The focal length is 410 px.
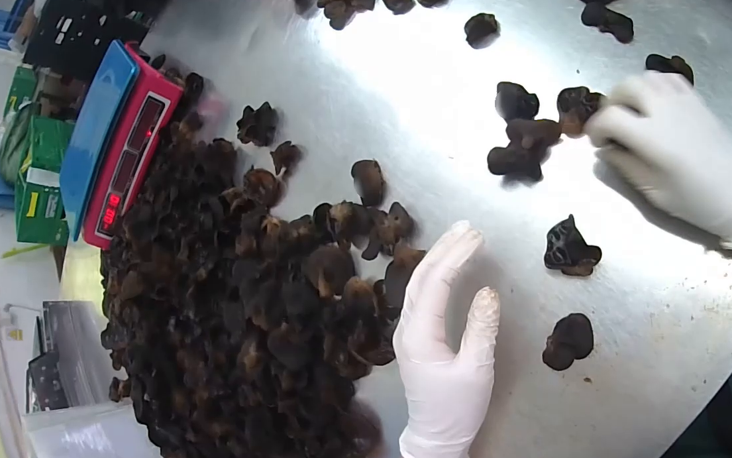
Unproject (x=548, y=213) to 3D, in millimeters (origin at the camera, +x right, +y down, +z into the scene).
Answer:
(138, -14, 289)

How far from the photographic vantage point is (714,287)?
0.688 feet

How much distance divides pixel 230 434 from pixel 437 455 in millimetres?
277

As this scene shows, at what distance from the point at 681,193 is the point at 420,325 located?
0.184 metres

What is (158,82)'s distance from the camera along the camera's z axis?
1.747 ft

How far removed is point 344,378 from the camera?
0.350 m

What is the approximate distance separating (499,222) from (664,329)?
154 mm

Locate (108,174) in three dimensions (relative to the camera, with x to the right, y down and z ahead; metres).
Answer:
(-0.420, -0.097, 0.555)

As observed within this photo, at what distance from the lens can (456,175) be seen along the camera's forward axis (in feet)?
1.089

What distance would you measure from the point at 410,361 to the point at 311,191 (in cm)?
22.3

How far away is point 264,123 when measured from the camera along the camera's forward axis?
44.8 centimetres

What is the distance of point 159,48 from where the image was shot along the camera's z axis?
2.291 feet

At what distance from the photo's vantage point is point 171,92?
0.546 meters

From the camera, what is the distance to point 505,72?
1.062ft

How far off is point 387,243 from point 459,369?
0.132 m

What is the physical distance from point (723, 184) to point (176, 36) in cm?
83.6

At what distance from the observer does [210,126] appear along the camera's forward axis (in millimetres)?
531

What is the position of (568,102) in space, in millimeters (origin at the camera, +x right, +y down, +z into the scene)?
(151, -103, 279)
